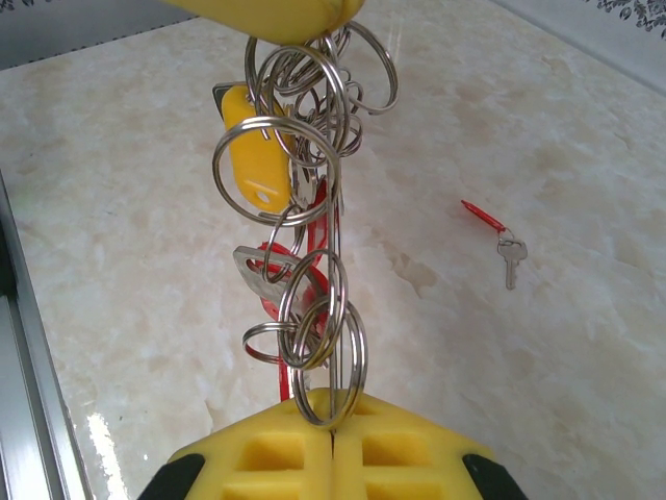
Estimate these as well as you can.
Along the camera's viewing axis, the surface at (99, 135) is 44.4 cm out.
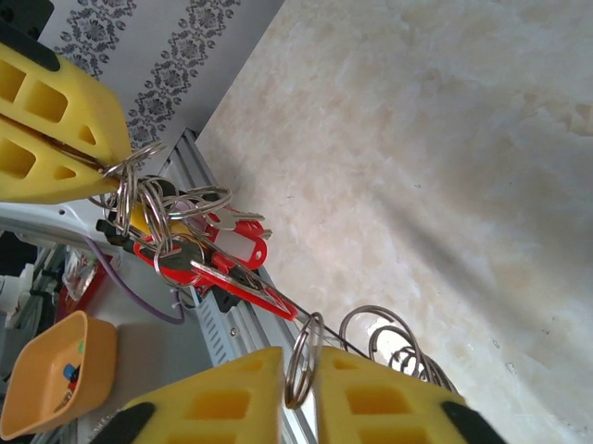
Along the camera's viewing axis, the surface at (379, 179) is 34.3 cm out.
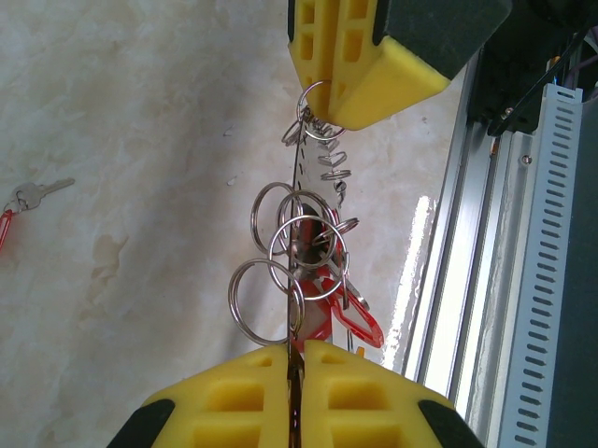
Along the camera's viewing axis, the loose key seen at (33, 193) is 33.3 cm out.
